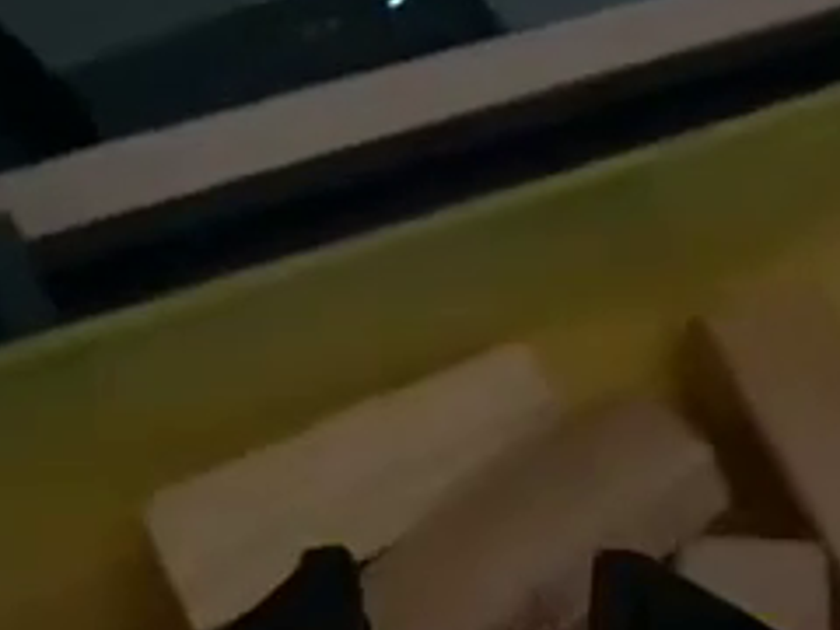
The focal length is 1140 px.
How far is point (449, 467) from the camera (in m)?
0.191
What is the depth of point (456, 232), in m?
0.154
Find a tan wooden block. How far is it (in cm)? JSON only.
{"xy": [334, 488], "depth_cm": 18.7}
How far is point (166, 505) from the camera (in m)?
0.184
